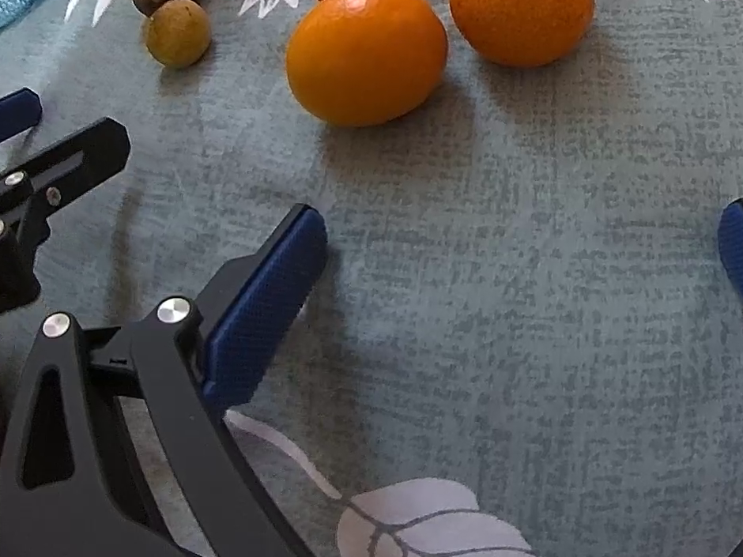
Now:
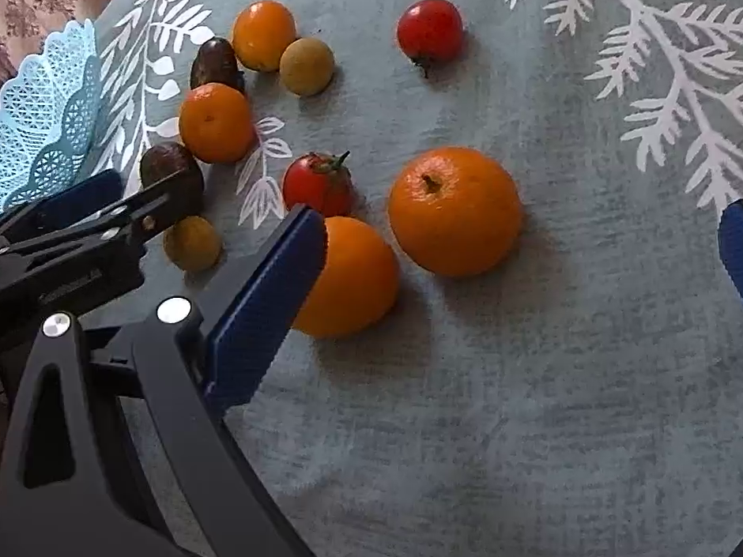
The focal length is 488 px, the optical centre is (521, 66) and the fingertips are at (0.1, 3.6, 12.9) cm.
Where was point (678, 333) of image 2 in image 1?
[741, 157]
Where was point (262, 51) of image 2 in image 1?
out of view
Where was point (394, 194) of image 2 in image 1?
out of view
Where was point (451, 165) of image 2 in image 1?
out of view
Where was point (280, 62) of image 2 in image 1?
out of view
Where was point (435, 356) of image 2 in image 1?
[477, 155]
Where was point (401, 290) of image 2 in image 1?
[441, 81]
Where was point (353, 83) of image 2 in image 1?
out of view
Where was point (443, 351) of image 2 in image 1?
[487, 150]
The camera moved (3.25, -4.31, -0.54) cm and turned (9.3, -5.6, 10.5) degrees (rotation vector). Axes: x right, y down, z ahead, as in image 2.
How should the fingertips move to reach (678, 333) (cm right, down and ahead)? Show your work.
Same point in image 1: (741, 157)
Lens distortion: large, but it has little effect on this depth
Without the rotation = (741, 157) rotated by (-9.3, 5.6, -10.5) degrees = (833, 198)
Shift in x = 833 - 678 = 155 px
Pixels from centre = 833 - 521 = 312 px
Depth = (focal length * move right - pixels from centre * move ahead) / shift = (488 * 3.25 - 312 * (-0.54)) / 155 = (1586 - (-168.48)) / 155 = 1754.48 / 155 = 11.3 cm
Right of the camera ~ 4.3 cm
Down from the camera ~ 7.2 cm
From the fingertips = (right, down, depth) - fingertips = (4.3, 7.2, 11.3) - (0.1, 3.6, 12.9) = (4.2, 3.6, -1.6) cm
Would closing now pinch that exact spot? no
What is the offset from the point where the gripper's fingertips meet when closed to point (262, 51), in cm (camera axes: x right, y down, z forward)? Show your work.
Same point in image 1: out of view, so can't triangulate
Estimated depth ~ 23.0 cm
Right of the camera ~ -13.6 cm
Down from the camera ~ -0.8 cm
From the fingertips = (right, down, depth) - fingertips = (-13.6, -0.8, 23.0) - (0.1, 3.6, 12.9) = (-13.7, -4.4, 10.1) cm
Would closing now pinch that exact spot? no
